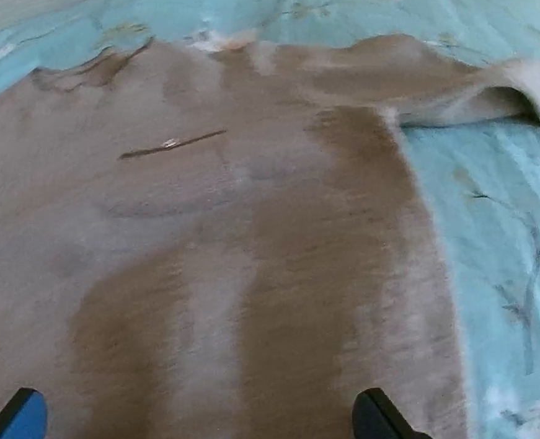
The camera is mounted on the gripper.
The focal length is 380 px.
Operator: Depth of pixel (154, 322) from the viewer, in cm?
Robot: 17.5
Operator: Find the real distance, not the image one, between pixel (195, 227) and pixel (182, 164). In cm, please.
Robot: 5.3
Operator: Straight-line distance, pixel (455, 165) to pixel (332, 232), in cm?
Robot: 12.5
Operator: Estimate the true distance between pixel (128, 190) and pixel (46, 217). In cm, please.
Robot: 5.8
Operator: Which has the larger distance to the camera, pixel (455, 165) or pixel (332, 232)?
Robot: pixel (455, 165)
